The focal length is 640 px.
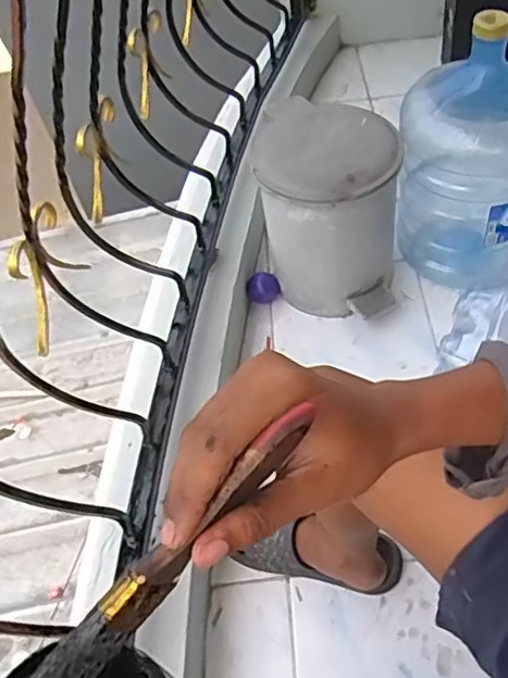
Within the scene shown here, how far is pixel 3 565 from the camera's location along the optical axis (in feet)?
7.255

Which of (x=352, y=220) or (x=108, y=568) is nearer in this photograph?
(x=108, y=568)

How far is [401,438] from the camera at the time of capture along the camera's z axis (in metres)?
0.335

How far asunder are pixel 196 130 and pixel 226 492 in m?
1.075

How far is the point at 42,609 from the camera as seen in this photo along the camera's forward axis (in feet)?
6.452

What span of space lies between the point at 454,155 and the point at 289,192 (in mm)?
275

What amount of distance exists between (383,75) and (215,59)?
53.3 centimetres

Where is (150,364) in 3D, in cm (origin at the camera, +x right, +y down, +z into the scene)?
(-14.5, 3.4, 95.1)

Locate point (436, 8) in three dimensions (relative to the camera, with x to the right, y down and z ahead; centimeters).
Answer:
(51.8, -94.1, 172.5)

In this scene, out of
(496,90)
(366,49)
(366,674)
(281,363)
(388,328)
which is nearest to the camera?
(281,363)

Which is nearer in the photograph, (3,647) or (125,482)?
(125,482)

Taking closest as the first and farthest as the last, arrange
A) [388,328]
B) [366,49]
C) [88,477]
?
[388,328]
[366,49]
[88,477]

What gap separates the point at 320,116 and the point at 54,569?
175.8cm

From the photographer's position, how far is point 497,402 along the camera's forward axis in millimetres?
360

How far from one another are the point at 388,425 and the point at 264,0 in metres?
1.541

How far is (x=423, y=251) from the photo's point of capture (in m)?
1.196

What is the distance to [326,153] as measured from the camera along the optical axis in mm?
989

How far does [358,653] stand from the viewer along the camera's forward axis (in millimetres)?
887

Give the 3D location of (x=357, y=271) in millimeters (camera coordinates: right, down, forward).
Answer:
(187, -124, 1131)

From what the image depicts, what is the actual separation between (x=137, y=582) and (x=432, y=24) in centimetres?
186.8

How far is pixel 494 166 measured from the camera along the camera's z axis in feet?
3.297

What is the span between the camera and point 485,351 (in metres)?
0.393

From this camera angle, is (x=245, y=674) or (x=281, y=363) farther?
(x=245, y=674)
